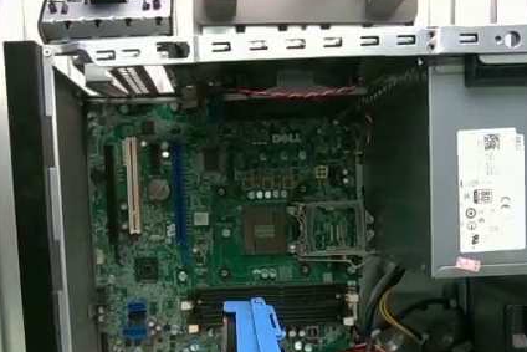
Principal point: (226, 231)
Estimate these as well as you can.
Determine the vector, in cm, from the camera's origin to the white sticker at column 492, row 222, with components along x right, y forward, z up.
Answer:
17.0, 31.2, 0.6
